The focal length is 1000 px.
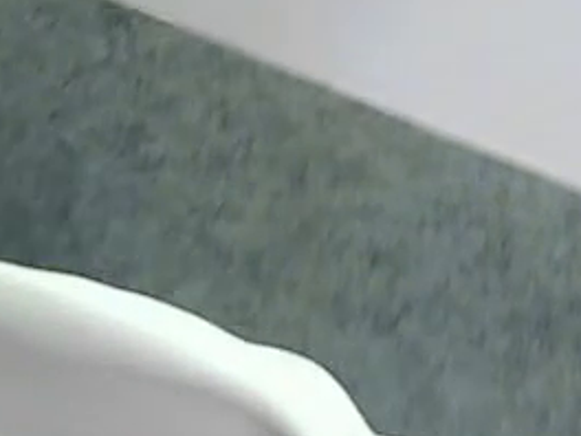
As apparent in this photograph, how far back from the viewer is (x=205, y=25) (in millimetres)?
468

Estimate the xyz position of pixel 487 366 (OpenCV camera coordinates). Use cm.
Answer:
(7.5, 5.7, 37.8)

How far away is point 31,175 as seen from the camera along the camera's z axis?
42.2 centimetres

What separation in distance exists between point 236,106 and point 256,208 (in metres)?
0.054

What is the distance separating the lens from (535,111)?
42.1 centimetres

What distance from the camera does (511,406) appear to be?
1.207ft

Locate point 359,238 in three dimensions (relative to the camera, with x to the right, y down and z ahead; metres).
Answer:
(0.028, 0.008, 0.411)

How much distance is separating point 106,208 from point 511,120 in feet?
0.566

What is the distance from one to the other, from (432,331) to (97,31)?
0.668 ft

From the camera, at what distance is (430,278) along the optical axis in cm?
40.1

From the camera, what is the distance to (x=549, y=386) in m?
0.374

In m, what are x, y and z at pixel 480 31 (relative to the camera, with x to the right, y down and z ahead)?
(0.078, -0.076, 0.408)

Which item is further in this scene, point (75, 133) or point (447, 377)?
point (75, 133)

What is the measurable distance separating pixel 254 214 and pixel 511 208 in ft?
0.360

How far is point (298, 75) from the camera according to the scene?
0.459 m

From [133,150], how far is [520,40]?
166 millimetres

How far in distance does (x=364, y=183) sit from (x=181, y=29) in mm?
114

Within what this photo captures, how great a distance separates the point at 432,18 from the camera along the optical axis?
41.4 centimetres

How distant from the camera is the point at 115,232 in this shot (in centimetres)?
40.8
